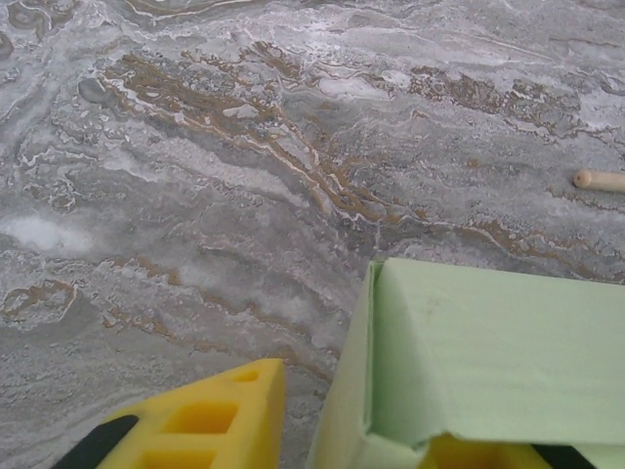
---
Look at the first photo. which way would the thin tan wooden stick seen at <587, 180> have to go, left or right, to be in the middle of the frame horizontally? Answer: Left.
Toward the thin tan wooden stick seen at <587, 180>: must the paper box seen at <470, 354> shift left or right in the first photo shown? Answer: Right.
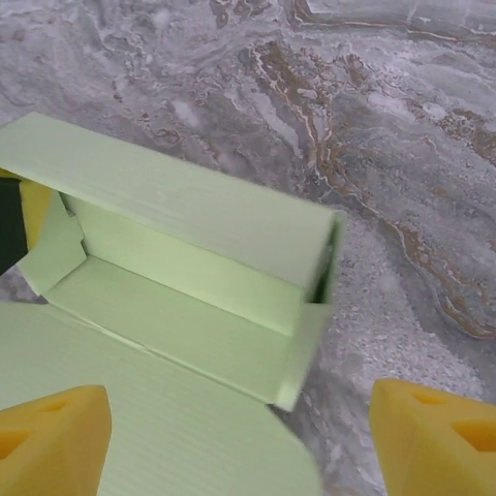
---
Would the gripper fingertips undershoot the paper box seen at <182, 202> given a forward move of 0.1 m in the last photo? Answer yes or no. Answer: No.
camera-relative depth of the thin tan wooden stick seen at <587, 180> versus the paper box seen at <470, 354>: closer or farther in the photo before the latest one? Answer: Farther.
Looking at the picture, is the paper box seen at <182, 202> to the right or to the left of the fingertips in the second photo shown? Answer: Left.
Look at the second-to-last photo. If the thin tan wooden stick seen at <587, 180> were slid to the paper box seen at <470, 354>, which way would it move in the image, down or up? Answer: Down.
